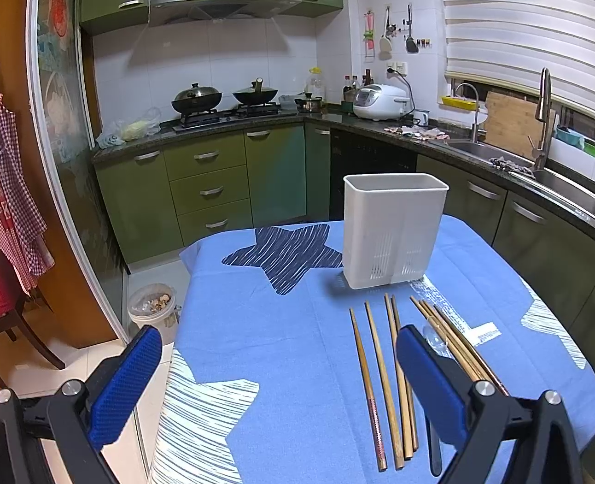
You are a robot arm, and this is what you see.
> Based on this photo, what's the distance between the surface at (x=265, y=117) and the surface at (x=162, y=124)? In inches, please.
About 29.6 inches
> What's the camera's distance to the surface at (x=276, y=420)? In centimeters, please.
About 24.5 centimeters
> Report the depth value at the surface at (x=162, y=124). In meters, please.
About 1.687 meters
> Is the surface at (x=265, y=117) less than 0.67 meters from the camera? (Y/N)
N
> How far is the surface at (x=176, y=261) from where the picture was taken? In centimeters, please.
About 173.7 centimeters
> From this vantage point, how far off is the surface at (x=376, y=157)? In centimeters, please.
About 122.2 centimeters
